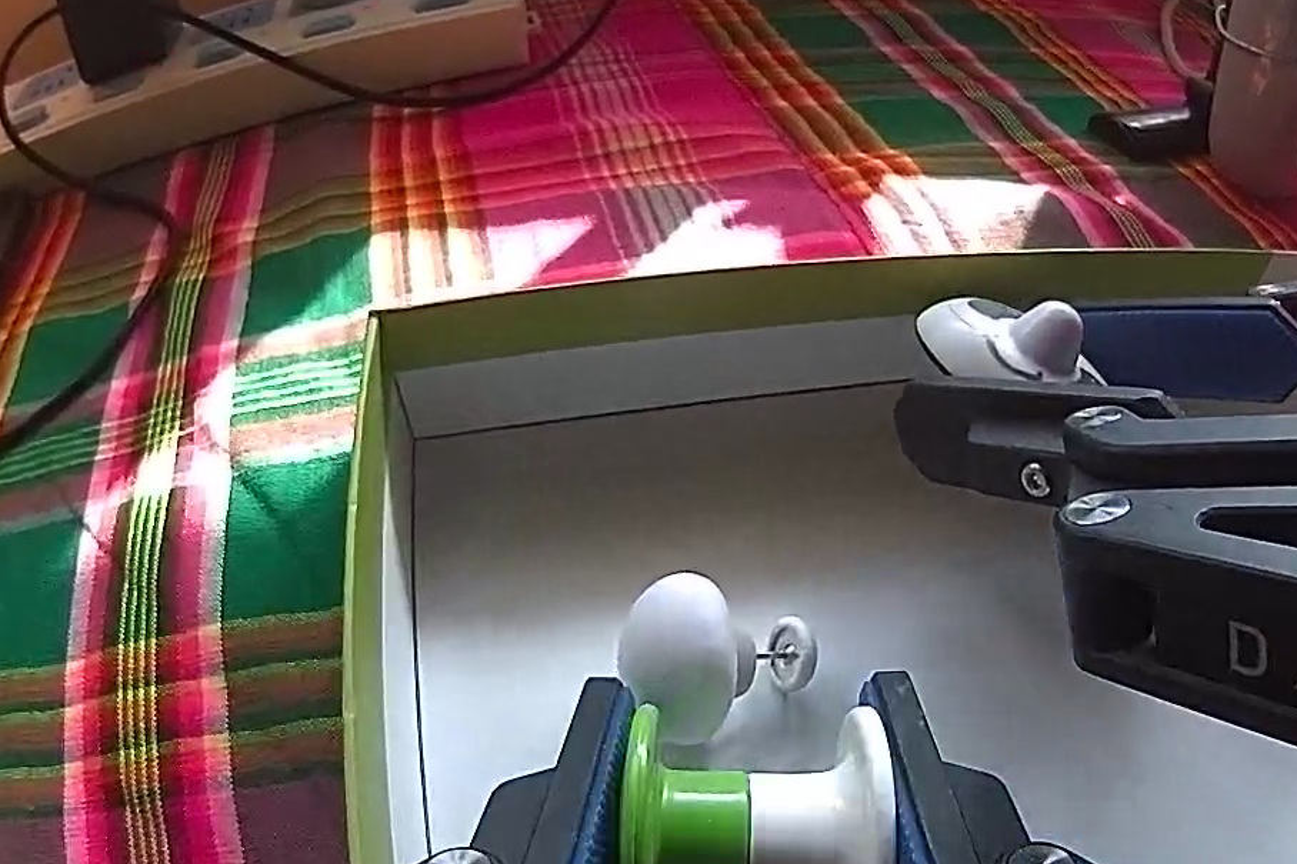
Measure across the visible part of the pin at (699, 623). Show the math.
Physical span ≈ 2.0 cm
Endpoints: (672, 574), (738, 695)
Apparent span = sqrt((738 - 672)^2 + (695 - 574)^2) = 138 px
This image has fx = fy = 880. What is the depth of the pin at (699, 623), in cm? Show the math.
Distance = focal length * physical span / apparent span = 880 * 2.0 / 138 = 12.8 cm
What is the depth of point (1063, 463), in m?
0.12
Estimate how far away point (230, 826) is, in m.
0.12
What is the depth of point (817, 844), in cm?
9.5
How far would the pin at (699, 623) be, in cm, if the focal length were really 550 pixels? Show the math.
Distance = focal length * physical span / apparent span = 550 * 2.0 / 138 = 8.0 cm
